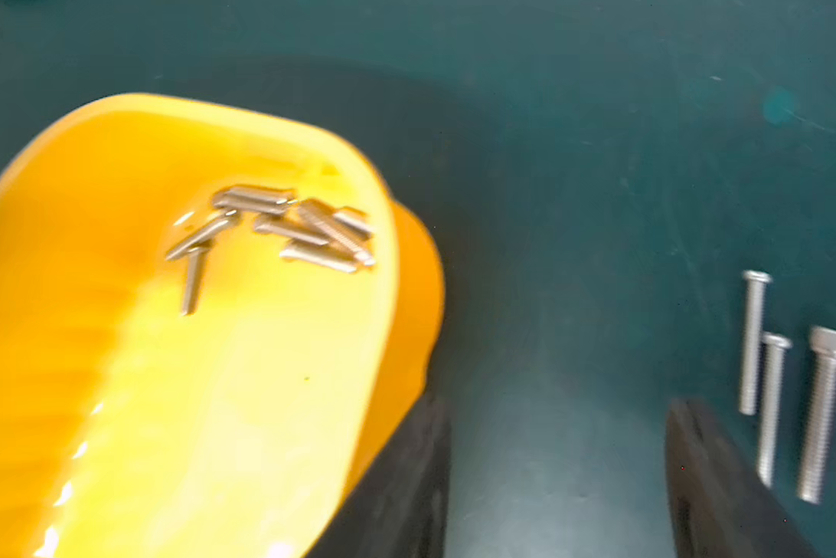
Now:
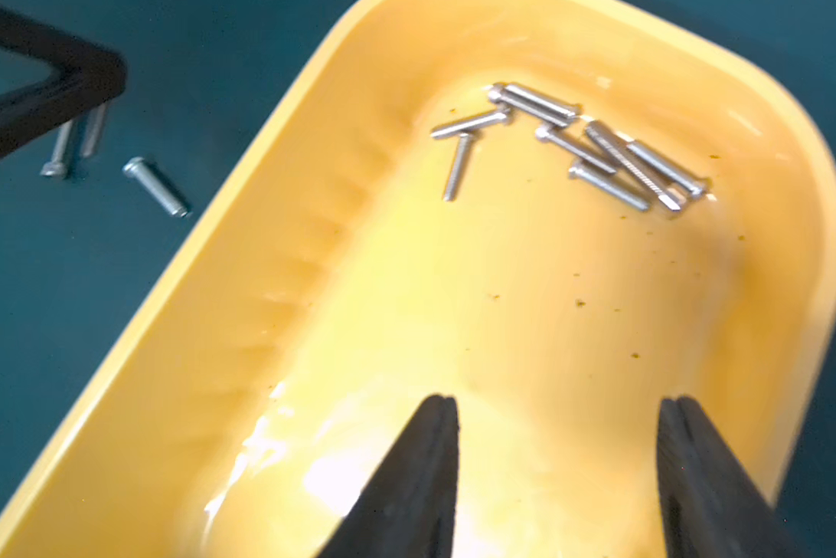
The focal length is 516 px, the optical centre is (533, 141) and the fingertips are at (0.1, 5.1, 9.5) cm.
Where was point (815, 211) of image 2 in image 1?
[417, 244]
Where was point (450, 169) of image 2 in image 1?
[185, 284]
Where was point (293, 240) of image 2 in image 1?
[24, 399]
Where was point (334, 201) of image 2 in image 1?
[67, 351]
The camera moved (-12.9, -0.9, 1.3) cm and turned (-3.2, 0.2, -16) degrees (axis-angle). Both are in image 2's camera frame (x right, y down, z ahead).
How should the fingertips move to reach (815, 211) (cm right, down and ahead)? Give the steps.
Match in image 1: (417, 244)
Lens distortion: small
Corrected for the turn = (417, 244) rotated by (3.2, -0.2, 16) degrees = (396, 179)
Parallax in x = 396 − 815 = -419 px
Pixels from centre = 396 − 533 = -137 px
Depth = (focal length × move right − pixels from centre × move ahead) ÷ parallax = (516 × (-12.9) − (-137) × 1.3) ÷ (-419) = (-6656.4 − (-178.1)) ÷ (-419) = -6478.3 ÷ (-419) = 15.5 cm
Right of the camera = (x − centre x) × depth ÷ focal length = (815 − 533) × 15.5 ÷ 516 = 8.5 cm
Down from the camera = (y − centre y) × depth ÷ focal length = (211 − 141) × 15.5 ÷ 516 = 2.1 cm
From the fingertips = (right, down, depth) − fingertips = (8.5, 2.1, 15.5) − (0.1, 5.1, 9.5) = (8.4, -3.0, 6.0) cm
Would closing now pinch that exact spot? no
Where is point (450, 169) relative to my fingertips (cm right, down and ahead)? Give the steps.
Match in image 1: (185, 284)
Lens distortion: small
Corrected for the turn = (185, 284) rotated by (3.2, -0.2, 16) degrees = (164, 154)
Parallax in x = 164 − 450 = -286 px
Pixels from centre = 164 − 533 = -369 px
Depth = (focal length × move right − pixels from centre × move ahead) ÷ parallax = (516 × (-12.9) − (-369) × 1.3) ÷ (-286) = (-6656.4 − (-479.7)) ÷ (-286) = -6176.7 ÷ (-286) = 21.6 cm
Right of the camera = (x − centre x) × depth ÷ focal length = (450 − 533) × 21.6 ÷ 516 = -3.5 cm
Down from the camera = (y − centre y) × depth ÷ focal length = (169 − 141) × 21.6 ÷ 516 = 1.2 cm
From the fingertips = (right, down, depth) − fingertips = (-3.5, 1.2, 21.6) − (0.1, 5.1, 9.5) = (-3.6, -3.9, 12.1) cm
Would closing now pinch that exact spot? no
